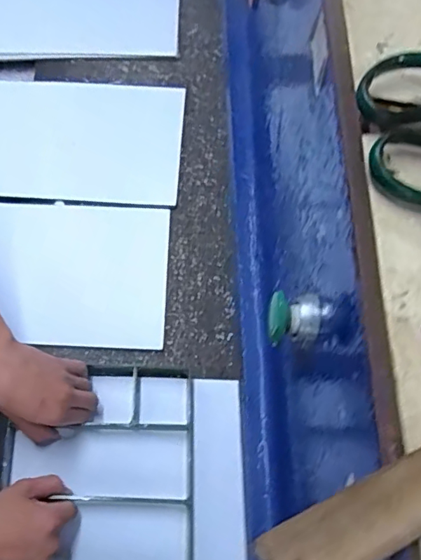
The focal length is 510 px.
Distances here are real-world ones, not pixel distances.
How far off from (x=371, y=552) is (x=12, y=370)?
0.367m

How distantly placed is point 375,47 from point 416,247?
15.2 cm

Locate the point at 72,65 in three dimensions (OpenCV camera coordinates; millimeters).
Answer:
(-212, -303, 805)

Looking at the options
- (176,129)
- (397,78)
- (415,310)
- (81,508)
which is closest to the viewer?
(415,310)

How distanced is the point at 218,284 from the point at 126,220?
15.4 cm

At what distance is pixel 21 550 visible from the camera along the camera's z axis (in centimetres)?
42.0

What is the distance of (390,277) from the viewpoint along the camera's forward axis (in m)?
0.316

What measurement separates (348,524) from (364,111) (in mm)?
259

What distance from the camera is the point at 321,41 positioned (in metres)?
0.403

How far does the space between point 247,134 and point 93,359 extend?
0.983 ft

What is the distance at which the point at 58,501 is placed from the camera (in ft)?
1.548

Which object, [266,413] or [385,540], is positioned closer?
[385,540]

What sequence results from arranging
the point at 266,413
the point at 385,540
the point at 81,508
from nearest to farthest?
the point at 385,540, the point at 266,413, the point at 81,508

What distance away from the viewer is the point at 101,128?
800 mm

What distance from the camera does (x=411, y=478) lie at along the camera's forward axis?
22.9 cm

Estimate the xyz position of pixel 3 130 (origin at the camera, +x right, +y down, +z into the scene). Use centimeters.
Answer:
(-31.8, -21.7, 78.6)

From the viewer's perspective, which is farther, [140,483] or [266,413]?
[140,483]

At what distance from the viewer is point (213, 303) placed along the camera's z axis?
653 mm

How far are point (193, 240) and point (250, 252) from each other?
6.49 inches

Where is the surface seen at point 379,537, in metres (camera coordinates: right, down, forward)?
(0.071, 0.110, 0.208)

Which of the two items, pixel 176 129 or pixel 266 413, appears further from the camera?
pixel 176 129

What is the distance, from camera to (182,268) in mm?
669

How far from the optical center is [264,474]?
429 millimetres
